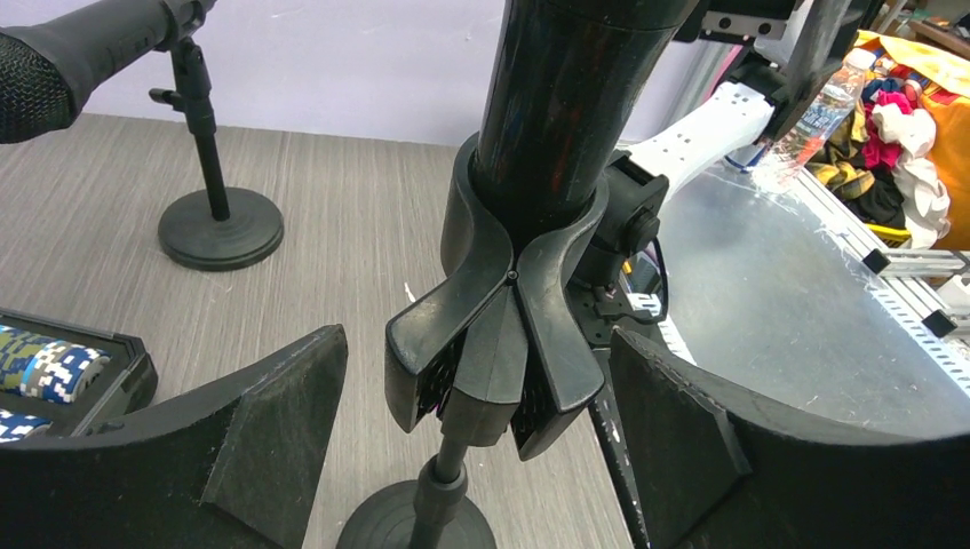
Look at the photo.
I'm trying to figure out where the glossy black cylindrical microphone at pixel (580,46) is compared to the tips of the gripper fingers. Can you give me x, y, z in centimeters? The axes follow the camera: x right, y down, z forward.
2.3, -6.6, -4.8
